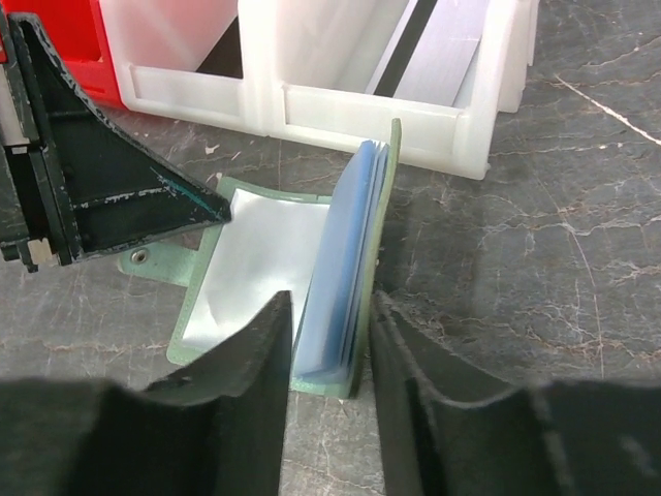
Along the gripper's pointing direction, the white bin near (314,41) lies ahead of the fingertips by 0.16m.
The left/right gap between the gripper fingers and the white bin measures 0.01m to the left.
